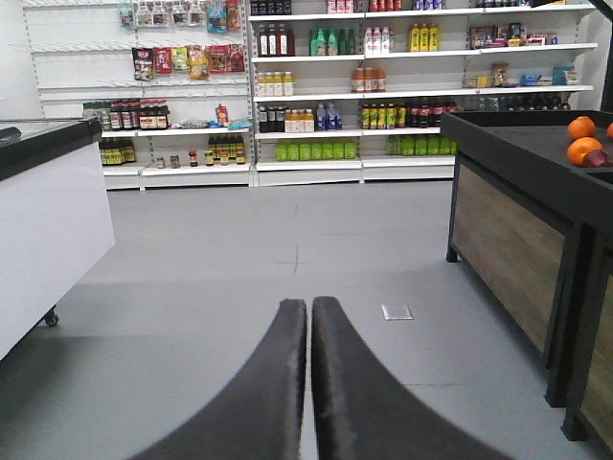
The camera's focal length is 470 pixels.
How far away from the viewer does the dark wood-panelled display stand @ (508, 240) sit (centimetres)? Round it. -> 170 centimetres
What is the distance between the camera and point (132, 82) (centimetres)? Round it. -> 403 centimetres
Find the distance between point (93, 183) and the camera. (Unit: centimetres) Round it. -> 175 centimetres
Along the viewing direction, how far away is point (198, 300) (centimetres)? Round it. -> 214 centimetres
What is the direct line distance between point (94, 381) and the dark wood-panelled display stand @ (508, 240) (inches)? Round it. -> 60 inches
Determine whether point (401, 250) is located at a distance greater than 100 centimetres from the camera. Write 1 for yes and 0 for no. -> 1
